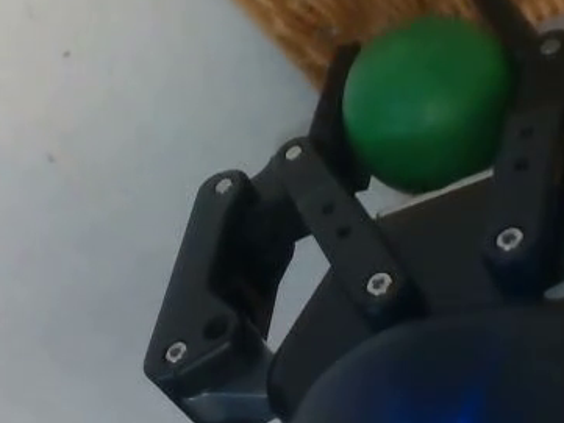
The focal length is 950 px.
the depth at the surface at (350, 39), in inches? 12.0 inches.
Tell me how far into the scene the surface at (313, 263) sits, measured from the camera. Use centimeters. 45.0 centimeters.
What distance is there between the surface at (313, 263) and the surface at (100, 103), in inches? 5.0 inches.
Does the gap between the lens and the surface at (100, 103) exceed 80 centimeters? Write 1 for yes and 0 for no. 0
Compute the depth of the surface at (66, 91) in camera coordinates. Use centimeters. 38.8 centimeters.
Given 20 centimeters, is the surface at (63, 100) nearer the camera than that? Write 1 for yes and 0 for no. 0
